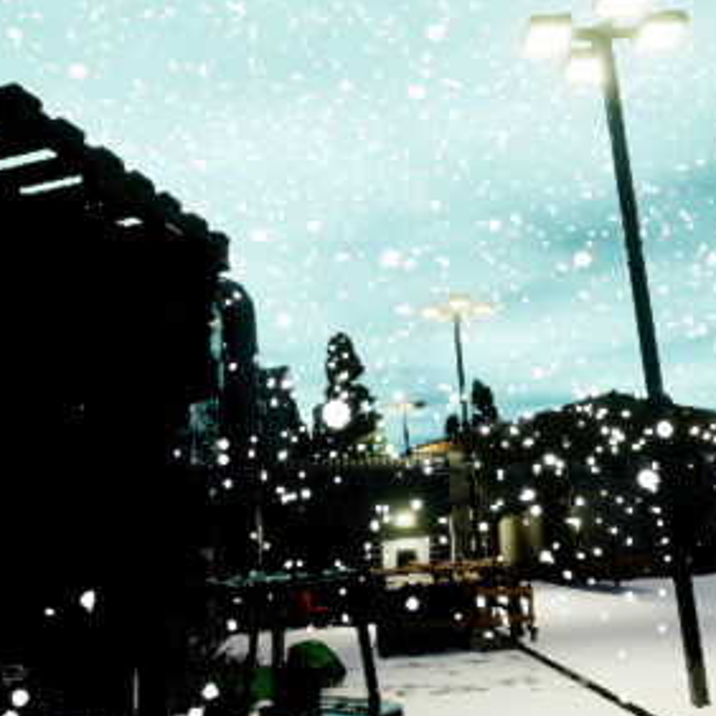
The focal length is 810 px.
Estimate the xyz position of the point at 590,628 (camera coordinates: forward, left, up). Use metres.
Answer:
(19.03, -5.44, -6.33)

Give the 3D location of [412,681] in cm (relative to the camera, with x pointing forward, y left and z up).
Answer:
(1441, -97, -571)

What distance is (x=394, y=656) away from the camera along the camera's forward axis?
695 inches

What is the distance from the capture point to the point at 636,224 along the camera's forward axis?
11751 mm

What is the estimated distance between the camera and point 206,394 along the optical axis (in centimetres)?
470

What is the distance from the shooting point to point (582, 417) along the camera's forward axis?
1908 inches

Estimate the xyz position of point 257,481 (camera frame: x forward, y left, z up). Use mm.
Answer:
(25413, 3108, -3849)

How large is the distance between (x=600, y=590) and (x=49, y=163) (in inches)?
1310

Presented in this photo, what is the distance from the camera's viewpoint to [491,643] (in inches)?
735

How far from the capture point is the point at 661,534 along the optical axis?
46874 mm

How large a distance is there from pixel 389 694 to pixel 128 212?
36.4 ft

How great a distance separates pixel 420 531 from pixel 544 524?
12.2m

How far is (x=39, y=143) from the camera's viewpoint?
364 centimetres

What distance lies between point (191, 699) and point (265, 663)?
15.2ft

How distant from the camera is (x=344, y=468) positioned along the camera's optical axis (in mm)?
26797

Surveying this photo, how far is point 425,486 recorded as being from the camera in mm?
26757
